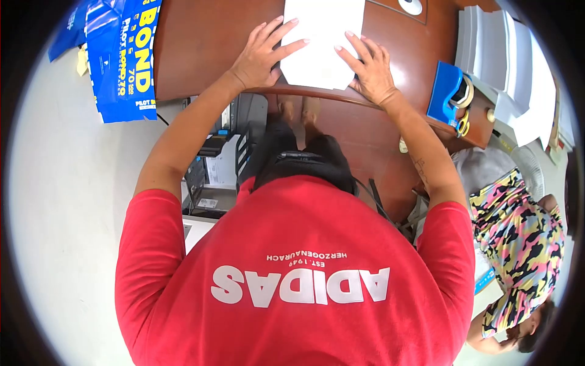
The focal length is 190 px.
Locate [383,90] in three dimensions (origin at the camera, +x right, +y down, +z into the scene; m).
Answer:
(0.181, -0.208, 0.309)

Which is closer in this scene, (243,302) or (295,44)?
(243,302)

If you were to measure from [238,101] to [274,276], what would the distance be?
2.512 feet

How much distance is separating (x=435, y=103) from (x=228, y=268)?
21.00 inches

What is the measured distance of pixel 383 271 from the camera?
18.0 centimetres

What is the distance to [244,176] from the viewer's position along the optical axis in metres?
0.516

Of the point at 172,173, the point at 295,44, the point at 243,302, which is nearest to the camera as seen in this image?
the point at 243,302

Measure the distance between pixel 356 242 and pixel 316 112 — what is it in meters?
1.055

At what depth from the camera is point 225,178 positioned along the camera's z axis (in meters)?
0.914

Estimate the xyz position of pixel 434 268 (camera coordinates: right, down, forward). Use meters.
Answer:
(0.169, 0.093, 0.166)

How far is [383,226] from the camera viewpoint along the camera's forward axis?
22.1cm

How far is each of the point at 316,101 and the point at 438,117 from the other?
33.44 inches

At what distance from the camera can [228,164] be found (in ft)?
2.900

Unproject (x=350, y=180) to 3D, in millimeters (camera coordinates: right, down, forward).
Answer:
(119, -25, 394)

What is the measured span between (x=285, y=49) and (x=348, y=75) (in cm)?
12.9

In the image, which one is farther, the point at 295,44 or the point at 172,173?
the point at 295,44

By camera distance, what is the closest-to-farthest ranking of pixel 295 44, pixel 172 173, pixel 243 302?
1. pixel 243 302
2. pixel 172 173
3. pixel 295 44

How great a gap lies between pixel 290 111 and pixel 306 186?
0.828 meters

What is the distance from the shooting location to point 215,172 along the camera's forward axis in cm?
90.2

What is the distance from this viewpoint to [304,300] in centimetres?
15.0

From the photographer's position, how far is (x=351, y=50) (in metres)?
0.266

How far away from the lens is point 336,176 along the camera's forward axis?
1.232 ft
